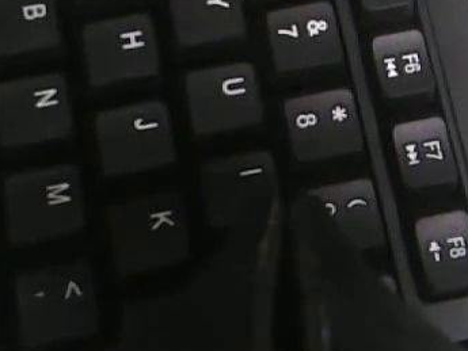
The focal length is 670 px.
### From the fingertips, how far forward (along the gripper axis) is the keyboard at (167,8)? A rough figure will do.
38 mm.

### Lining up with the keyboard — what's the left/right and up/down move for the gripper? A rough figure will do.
24 mm to the left / 41 mm up.

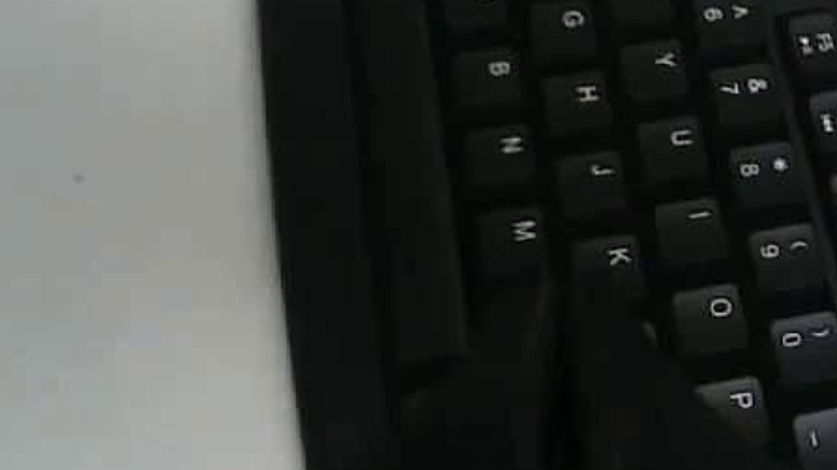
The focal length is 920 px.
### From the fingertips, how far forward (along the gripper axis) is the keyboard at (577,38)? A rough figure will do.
106 mm.

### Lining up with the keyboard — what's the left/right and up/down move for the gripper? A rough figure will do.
6 mm to the right / 19 mm up.

